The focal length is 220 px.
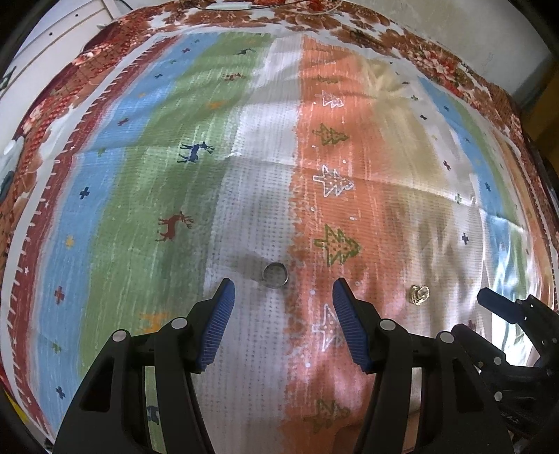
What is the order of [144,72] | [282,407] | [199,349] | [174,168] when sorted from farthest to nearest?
[144,72]
[174,168]
[282,407]
[199,349]

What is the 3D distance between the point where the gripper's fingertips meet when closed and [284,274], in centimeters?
3.4

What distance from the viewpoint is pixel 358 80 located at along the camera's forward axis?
0.962 ft

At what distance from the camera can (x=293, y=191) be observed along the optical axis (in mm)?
193

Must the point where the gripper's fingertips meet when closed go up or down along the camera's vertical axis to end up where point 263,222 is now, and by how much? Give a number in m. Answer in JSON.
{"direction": "up", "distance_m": 0.041}

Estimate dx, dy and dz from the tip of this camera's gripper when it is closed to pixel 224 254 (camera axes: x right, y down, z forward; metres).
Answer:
(-0.046, -0.016, 0.032)

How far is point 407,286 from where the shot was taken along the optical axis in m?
0.17

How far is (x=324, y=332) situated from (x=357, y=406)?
0.08m

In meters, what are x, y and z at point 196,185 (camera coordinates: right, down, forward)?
(-0.078, -0.041, 0.180)

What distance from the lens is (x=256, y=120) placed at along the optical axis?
0.711 ft

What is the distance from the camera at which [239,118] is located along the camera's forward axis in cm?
21.4

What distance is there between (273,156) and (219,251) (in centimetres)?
10.6

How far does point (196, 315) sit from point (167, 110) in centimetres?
25.2

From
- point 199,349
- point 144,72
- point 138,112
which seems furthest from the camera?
point 144,72

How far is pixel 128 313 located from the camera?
0.13 meters

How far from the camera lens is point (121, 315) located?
0.421 feet

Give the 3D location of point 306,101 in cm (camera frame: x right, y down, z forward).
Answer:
(3.0, -16.8, 24.2)

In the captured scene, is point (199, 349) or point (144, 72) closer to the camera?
point (199, 349)

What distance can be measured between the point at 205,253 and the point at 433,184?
272 millimetres

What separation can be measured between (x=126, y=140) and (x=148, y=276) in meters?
0.17

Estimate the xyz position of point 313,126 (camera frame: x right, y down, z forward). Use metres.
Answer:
(0.035, -0.121, 0.229)

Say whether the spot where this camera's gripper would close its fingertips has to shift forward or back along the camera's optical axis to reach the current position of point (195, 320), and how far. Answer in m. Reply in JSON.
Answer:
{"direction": "back", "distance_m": 0.051}

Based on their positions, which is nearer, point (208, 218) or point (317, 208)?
point (208, 218)

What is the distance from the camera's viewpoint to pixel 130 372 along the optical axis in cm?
4.9

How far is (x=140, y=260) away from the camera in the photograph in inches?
5.87

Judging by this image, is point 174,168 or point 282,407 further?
point 174,168

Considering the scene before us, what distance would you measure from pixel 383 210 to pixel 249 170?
138 millimetres
